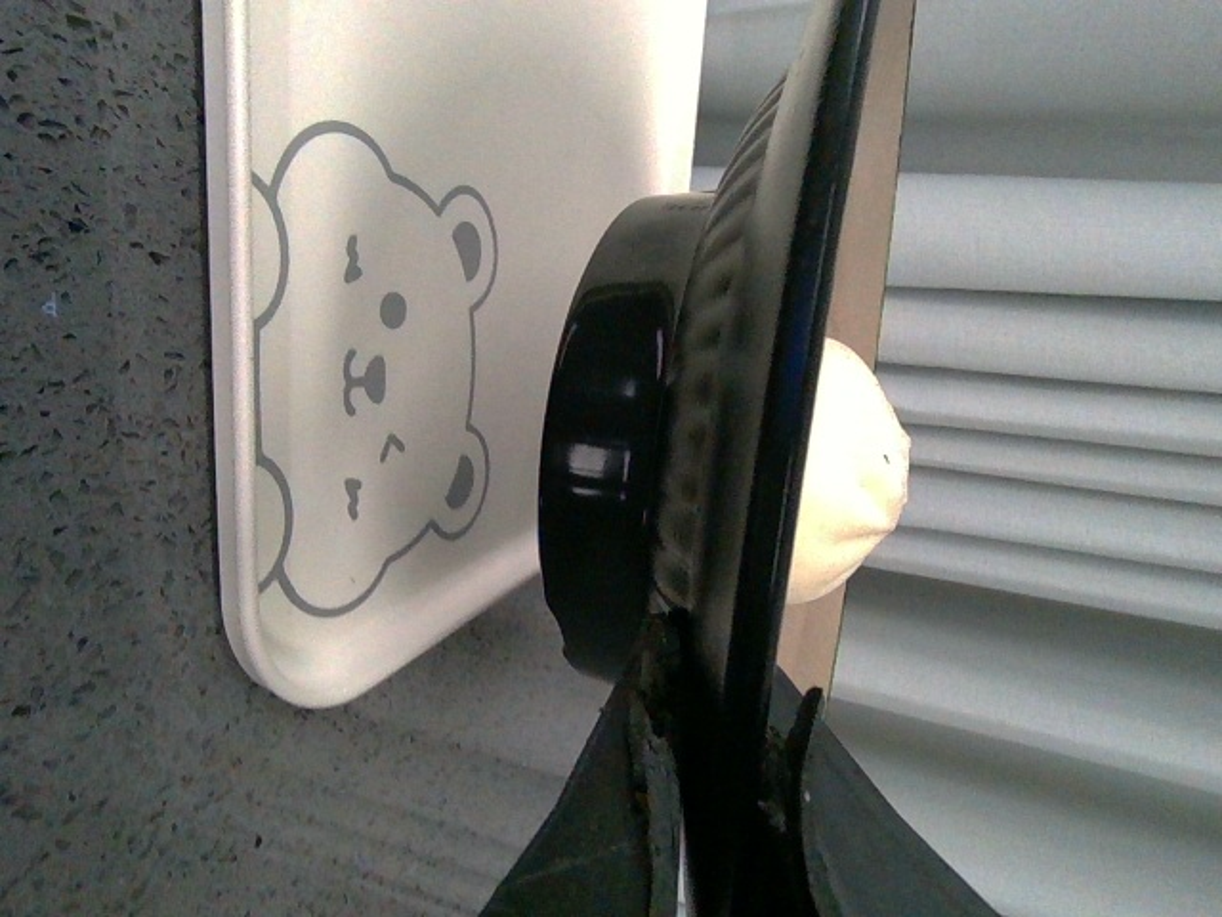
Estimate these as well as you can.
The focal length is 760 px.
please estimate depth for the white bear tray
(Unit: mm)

Its depth is about 183 mm.

